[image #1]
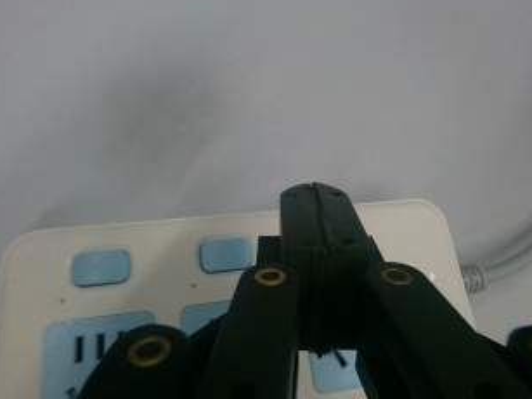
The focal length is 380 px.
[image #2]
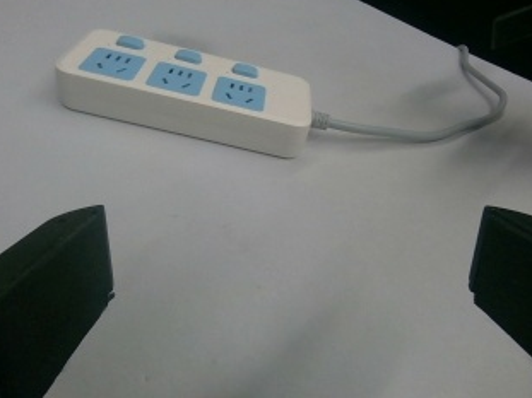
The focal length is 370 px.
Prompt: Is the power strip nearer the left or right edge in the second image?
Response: Left

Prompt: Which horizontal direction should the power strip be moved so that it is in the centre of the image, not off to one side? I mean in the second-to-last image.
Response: Right

